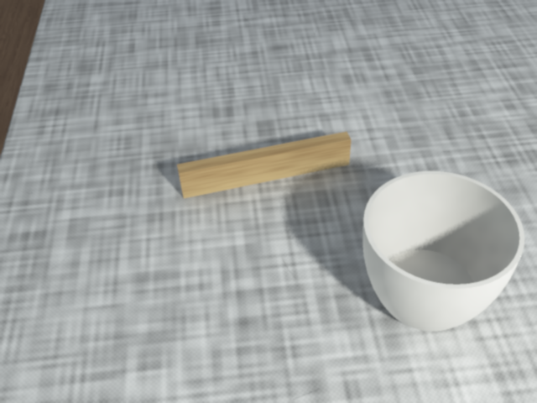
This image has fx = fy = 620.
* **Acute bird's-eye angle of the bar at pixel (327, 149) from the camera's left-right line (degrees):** 14
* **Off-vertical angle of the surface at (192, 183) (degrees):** 0
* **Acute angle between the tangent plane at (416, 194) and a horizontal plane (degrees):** 85
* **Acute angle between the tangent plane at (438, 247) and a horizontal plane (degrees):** 66
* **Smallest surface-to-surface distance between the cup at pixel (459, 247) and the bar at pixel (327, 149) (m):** 0.082
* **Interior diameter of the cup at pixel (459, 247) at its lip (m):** 0.080
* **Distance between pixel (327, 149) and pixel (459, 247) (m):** 0.117
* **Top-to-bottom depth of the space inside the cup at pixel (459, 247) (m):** 0.056
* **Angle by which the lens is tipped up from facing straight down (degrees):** 44
